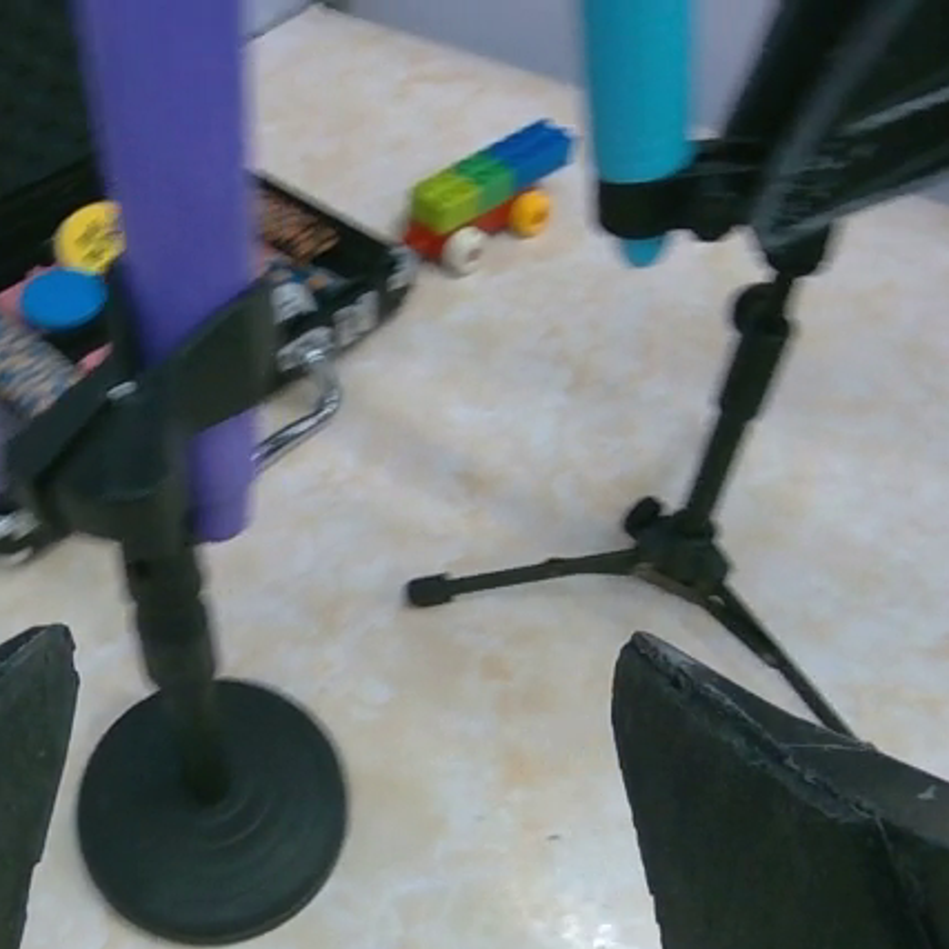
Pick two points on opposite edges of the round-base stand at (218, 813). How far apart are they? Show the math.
Physical size ≈ 10.6 cm
Opposite edges: (80, 842), (345, 787)
Size in the image = √((345 - 80)² + (842 - 787)²) = 271 px
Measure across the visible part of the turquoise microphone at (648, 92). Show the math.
Physical size ≈ 2.8 cm
Opposite edges: (587, 92), (687, 92)
Size in the image = 687 - 587 = 100 px
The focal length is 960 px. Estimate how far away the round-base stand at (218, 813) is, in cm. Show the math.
Depth = focal length × physical size / size in the image = 960 × 10.6 / 271 = 37.5 cm
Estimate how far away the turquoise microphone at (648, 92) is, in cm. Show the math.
Depth = focal length × physical size / size in the image = 960 × 2.8 / 100 = 26.9 cm
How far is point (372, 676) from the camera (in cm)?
43.2
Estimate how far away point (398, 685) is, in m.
0.430
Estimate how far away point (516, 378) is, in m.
0.558
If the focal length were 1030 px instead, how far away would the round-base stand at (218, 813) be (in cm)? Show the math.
Depth = focal length × physical size / size in the image = 1030 × 10.6 / 271 = 40.3 cm
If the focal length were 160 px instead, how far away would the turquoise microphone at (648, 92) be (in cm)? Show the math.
Depth = focal length × physical size / size in the image = 160 × 2.8 / 100 = 4.5 cm
